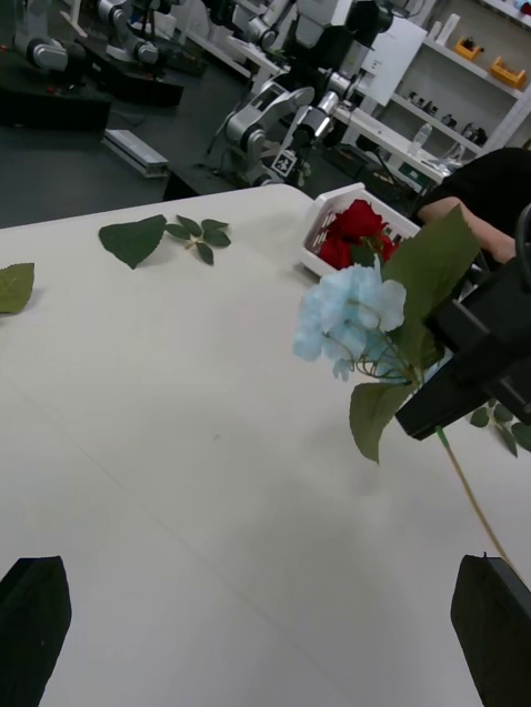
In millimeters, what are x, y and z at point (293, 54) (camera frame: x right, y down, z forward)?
(132, -1398, 2017)

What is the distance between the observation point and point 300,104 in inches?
81.15

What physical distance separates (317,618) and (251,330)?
33.5 cm

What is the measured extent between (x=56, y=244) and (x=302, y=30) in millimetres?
1969

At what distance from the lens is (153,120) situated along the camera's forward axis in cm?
332.7

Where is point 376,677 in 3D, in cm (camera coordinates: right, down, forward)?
(8.1, 23.8, 31.5)

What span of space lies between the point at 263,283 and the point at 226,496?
14.79 inches

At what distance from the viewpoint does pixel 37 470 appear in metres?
0.315

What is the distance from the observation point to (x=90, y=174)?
7.625 feet

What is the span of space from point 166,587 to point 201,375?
216mm

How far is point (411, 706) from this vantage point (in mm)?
312

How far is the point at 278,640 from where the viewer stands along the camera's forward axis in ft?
0.997

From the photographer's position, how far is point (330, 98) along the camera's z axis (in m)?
2.009

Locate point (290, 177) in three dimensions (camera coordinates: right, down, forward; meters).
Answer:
(0.116, -0.824, 2.025)

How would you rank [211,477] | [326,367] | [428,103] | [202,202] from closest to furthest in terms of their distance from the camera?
[211,477] < [326,367] < [202,202] < [428,103]

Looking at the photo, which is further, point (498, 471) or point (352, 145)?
point (352, 145)

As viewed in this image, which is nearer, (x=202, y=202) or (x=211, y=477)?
(x=211, y=477)

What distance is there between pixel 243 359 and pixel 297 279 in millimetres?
260

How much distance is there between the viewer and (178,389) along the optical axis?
435mm

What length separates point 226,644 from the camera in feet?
0.944

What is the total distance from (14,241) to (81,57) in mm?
2765

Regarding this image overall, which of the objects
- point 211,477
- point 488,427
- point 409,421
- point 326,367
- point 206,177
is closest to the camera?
point 409,421

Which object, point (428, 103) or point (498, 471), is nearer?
point (498, 471)
